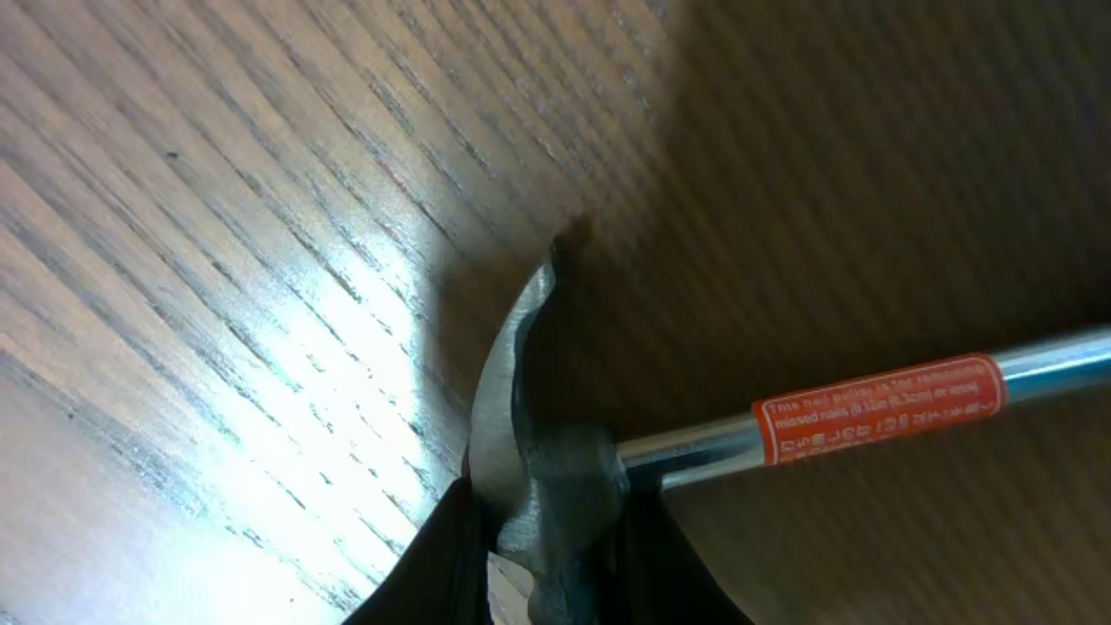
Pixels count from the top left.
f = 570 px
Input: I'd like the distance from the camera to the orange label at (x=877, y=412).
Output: 8.3 centimeters
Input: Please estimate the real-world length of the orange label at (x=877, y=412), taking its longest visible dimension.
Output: 3.8 centimeters
